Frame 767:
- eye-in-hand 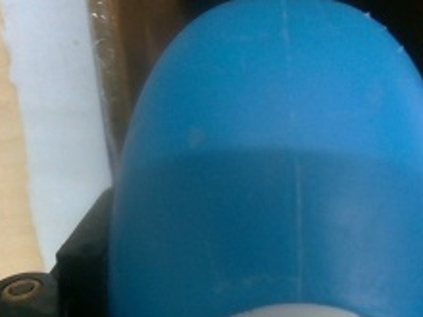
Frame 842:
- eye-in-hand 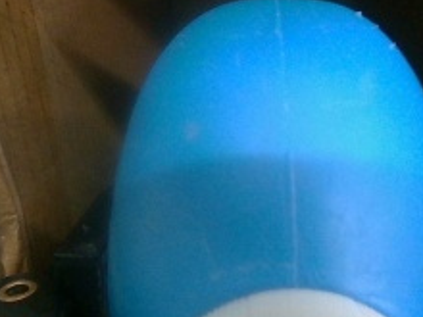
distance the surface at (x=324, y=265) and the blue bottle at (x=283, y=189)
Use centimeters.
1.3 cm
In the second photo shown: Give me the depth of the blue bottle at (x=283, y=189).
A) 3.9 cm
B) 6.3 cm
B)
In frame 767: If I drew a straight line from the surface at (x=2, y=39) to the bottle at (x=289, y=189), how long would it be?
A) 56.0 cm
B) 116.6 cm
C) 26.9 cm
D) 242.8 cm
C)
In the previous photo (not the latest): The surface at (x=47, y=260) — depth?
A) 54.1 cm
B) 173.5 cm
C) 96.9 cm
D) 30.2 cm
D)
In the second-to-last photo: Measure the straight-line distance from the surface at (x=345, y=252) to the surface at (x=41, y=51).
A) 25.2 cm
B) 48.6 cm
A)
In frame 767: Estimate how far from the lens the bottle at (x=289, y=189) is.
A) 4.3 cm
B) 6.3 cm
B)
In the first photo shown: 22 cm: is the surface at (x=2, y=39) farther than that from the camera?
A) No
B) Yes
B)
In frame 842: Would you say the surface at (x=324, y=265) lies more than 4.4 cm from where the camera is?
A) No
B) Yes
B)
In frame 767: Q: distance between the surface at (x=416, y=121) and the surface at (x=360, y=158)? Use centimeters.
1.4 cm
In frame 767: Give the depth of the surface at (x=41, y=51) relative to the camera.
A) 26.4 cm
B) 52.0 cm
A)
